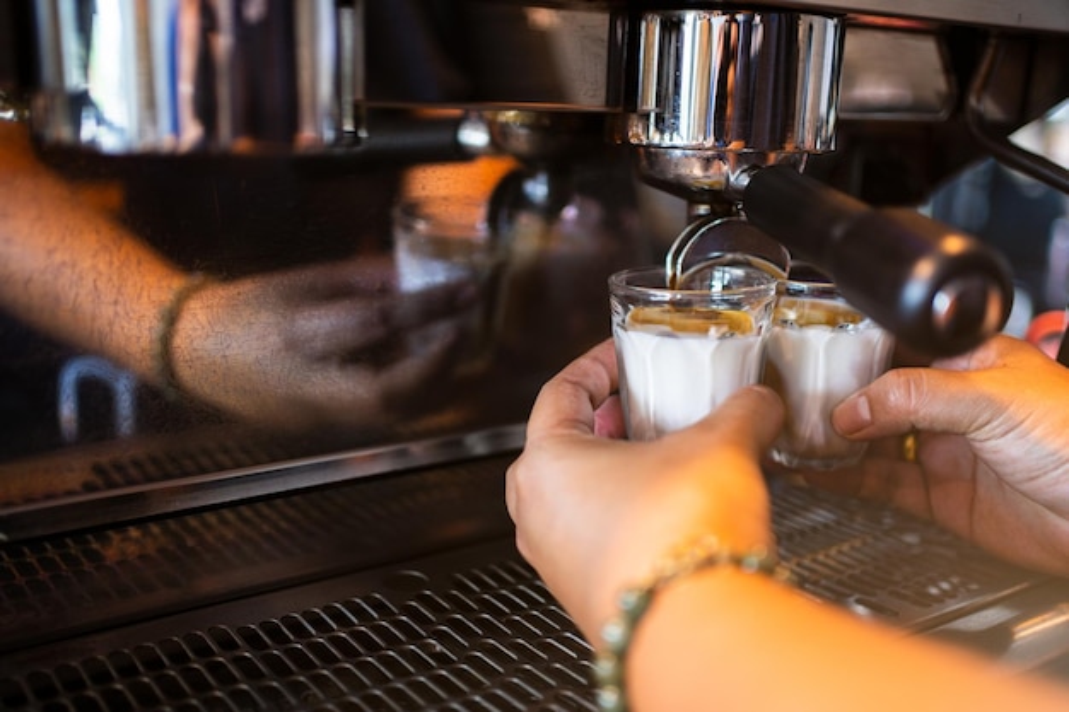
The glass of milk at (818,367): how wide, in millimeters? About 50 millimeters across.
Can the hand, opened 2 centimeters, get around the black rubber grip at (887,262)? No
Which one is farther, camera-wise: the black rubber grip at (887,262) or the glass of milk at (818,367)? The more distant is the glass of milk.
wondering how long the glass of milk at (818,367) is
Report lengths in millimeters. It's about 81 millimeters long.
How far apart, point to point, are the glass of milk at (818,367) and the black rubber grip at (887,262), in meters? Roughly 0.194 meters.
